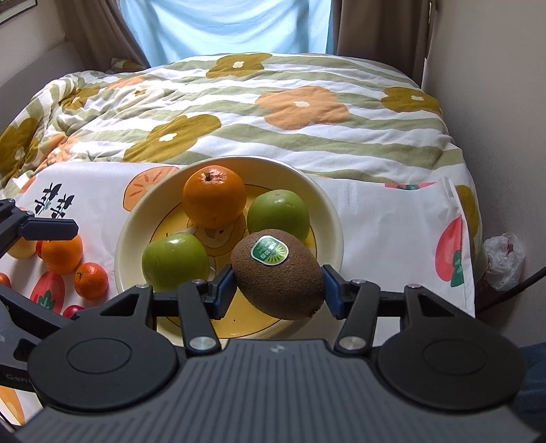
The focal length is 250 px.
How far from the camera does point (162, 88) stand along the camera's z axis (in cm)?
92.1

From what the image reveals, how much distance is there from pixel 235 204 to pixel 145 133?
691 millimetres

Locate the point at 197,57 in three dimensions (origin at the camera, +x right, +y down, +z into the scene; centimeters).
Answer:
(-40.4, -78.7, 108.9)

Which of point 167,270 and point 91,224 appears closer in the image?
point 167,270

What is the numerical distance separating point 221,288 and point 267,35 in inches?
59.99

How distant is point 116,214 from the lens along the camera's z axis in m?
0.271

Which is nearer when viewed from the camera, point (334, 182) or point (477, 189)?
point (334, 182)

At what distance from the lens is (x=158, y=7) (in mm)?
1058

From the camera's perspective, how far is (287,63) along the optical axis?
3.081 feet

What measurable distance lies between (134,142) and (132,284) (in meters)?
0.672

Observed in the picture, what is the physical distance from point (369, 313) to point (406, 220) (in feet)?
0.654

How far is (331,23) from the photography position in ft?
3.471

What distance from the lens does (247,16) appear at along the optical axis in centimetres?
112.9

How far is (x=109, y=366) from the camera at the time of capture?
40mm

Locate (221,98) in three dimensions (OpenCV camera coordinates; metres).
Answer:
(-0.185, -0.380, 0.790)

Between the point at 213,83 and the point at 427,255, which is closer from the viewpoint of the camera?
the point at 427,255

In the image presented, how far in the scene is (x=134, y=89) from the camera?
3.026ft

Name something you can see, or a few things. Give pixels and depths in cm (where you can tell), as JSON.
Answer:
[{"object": "bed", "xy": [307, 112], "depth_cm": 70.7}, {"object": "yellowish fruit", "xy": [20, 250]}, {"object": "crumpled plastic bag", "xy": [504, 258]}, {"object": "brown kiwi", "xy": [278, 276], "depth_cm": 11.9}, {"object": "small red fruit", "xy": [73, 310]}, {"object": "small mandarin", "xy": [90, 280], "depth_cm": 18.8}]
